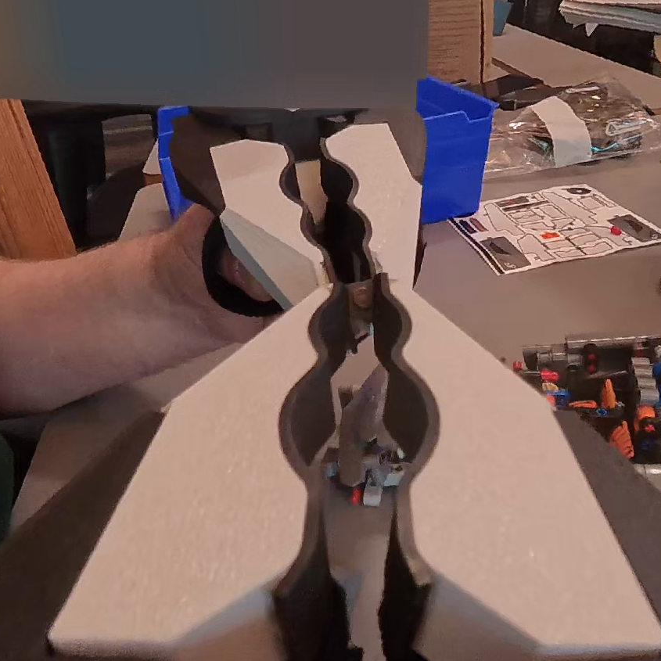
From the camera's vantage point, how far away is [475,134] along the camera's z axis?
560 millimetres

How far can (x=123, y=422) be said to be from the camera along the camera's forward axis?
39.5 centimetres

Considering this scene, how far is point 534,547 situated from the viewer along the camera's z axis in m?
0.072

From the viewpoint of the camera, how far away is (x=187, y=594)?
0.068 metres

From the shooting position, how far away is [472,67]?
0.971m

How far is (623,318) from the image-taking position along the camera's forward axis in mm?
436

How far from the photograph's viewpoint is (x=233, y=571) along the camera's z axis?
0.231 feet

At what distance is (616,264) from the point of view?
1.642 feet

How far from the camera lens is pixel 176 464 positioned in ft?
0.280
